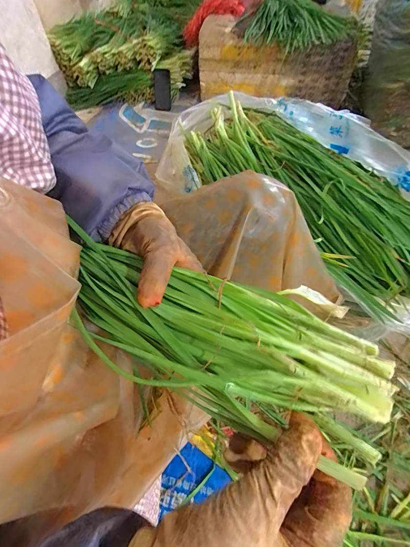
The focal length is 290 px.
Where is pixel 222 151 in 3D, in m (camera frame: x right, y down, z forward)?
(0.036, -0.247, 0.580)

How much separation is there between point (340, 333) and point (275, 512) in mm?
114

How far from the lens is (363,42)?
3.609 feet

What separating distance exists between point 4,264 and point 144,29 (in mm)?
1515

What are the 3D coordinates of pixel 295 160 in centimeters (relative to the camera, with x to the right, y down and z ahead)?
(16.7, -20.8, 52.7)

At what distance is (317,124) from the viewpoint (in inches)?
22.16

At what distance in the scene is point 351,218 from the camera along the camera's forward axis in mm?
469

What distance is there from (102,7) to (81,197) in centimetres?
173.9

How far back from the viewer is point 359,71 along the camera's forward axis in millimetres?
1248

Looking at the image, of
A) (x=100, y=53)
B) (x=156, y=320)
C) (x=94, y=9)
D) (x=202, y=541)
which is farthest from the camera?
(x=94, y=9)

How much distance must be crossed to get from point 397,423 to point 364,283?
350 mm

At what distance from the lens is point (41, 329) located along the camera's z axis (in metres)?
0.15

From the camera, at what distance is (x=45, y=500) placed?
0.21 metres

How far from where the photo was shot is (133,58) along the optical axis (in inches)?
45.42

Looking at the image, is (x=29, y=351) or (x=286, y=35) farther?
(x=286, y=35)

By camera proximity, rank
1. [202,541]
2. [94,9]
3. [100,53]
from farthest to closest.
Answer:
[94,9] > [100,53] > [202,541]

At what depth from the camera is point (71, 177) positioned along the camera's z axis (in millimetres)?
286

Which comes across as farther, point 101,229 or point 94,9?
point 94,9

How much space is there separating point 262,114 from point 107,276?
0.56 meters

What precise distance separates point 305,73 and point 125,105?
2.427 feet

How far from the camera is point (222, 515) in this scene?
0.15 meters

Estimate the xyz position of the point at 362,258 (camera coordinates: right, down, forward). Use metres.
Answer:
(0.246, -0.023, 0.449)

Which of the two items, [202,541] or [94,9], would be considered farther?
[94,9]
